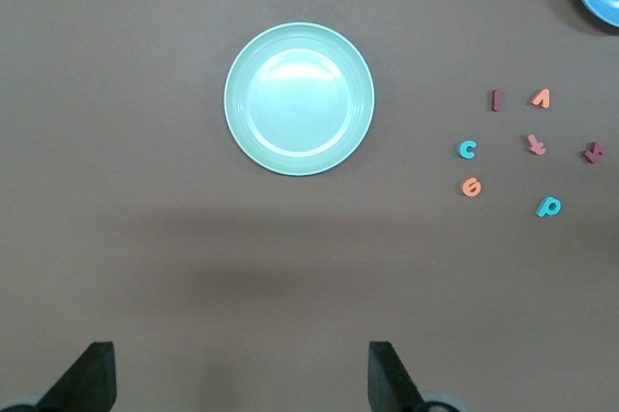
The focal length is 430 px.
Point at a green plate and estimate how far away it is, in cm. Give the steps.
Position in the image: (300, 99)
Edge pixels: (245, 153), (352, 46)
Span in the image = √((352 − 245)² + (153 − 46)²) = 151 px
Actual span ≈ 19.7 cm
Distance = focal length × actual span ÷ span in the image = 430 × 19.7 ÷ 151 = 56.1 cm
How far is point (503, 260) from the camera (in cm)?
62.6
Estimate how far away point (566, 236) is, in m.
0.62
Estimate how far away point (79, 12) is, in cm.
56.8
